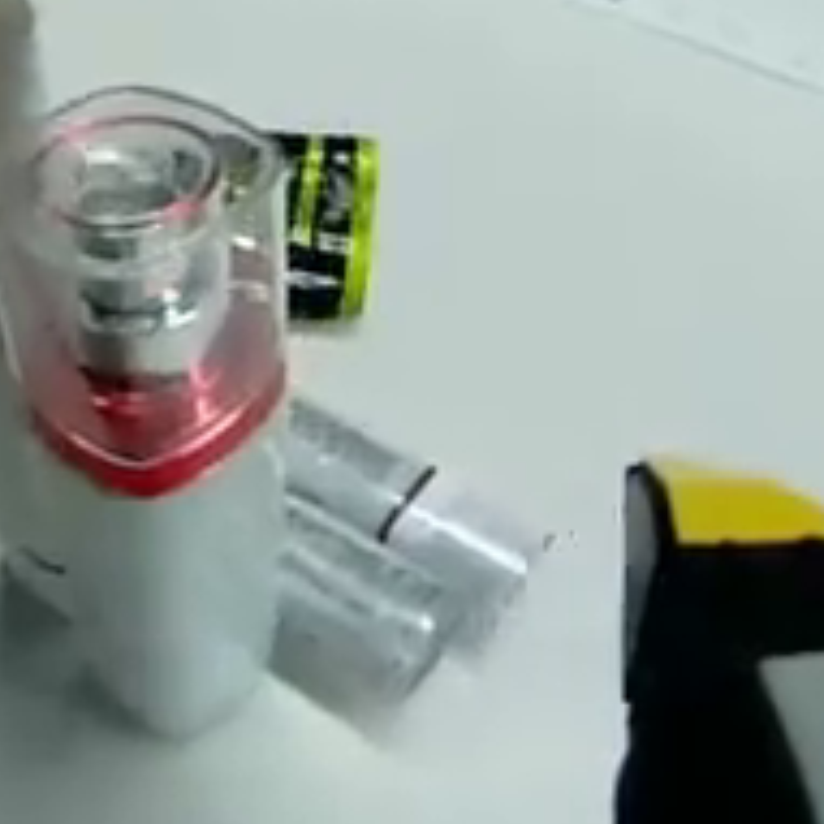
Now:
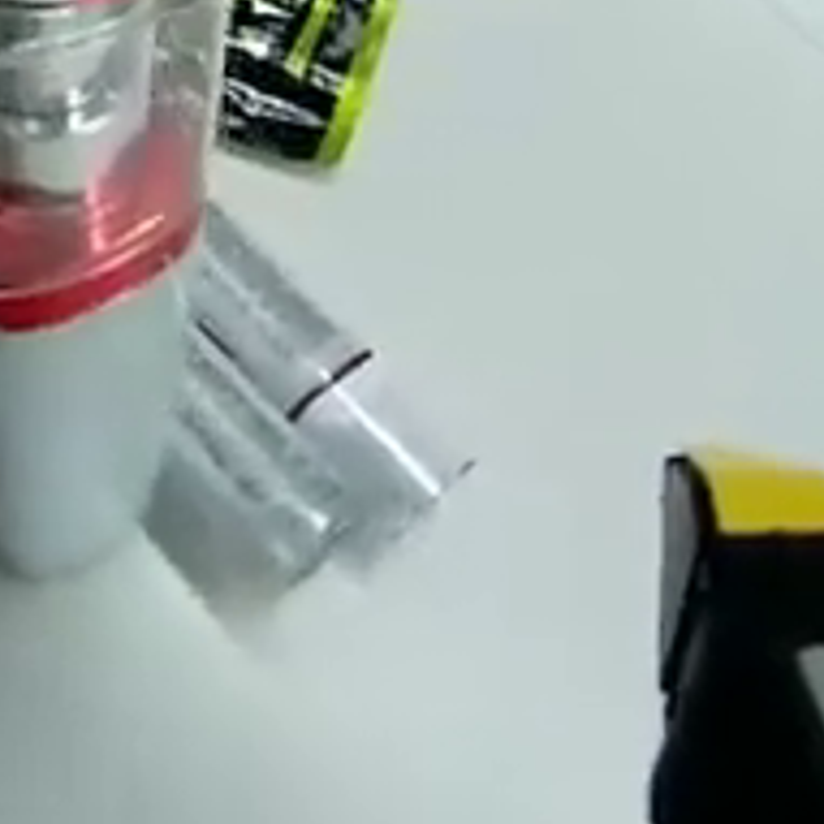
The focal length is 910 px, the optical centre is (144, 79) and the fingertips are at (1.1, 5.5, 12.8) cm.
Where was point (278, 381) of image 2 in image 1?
[362, 511]
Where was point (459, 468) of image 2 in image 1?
[540, 544]
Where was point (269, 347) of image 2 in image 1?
[348, 482]
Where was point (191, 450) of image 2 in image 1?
[300, 588]
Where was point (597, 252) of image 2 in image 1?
[614, 330]
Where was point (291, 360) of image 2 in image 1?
[367, 491]
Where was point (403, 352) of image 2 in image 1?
[462, 461]
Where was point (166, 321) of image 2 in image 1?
[265, 473]
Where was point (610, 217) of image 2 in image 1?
[619, 297]
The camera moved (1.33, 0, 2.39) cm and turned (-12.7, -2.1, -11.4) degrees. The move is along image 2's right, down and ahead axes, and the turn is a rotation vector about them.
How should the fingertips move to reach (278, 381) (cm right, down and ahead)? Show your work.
Same point in image 1: (362, 511)
Lens distortion: too large to triangulate
Depth ≈ 20.9 cm
Right of the camera ≈ 3.2 cm
Down from the camera ≈ 7.3 cm
Offset = (right, down, depth) - fingertips = (3.2, 7.3, 20.9) - (1.1, 5.5, 12.8) = (2.1, 1.8, 8.1) cm
Between the fingers? no
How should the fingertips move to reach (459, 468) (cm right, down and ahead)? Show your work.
Same point in image 1: (540, 544)
Lens distortion: too large to triangulate
Depth ≈ 19.6 cm
Right of the camera ≈ 7.6 cm
Down from the camera ≈ 9.4 cm
Offset = (right, down, depth) - fingertips = (7.6, 9.4, 19.6) - (1.1, 5.5, 12.8) = (6.5, 3.9, 6.8) cm
Between the fingers? no
